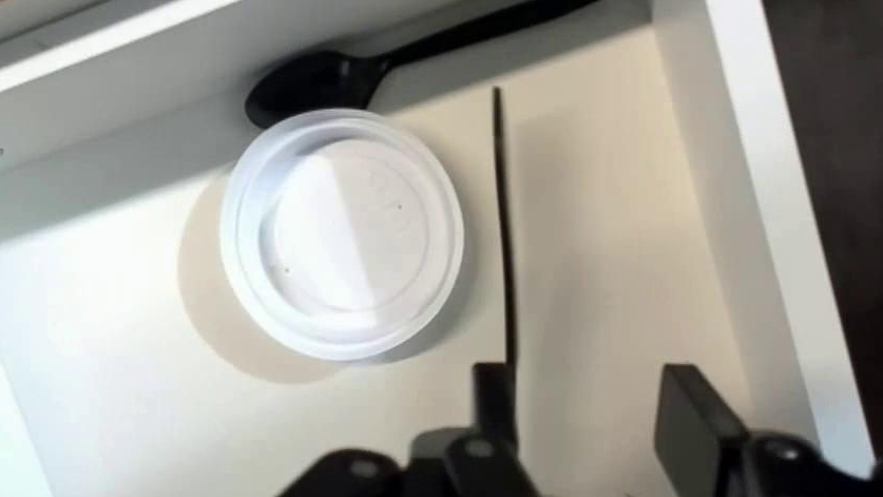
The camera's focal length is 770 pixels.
Q: What would you say the width of the white round dish is?
A: 0.093 metres.
Q: Estimate how far the black spoon at [320, 82] lies from the white round dish at [341, 235] in the physical scene.
A: 0.057 metres.
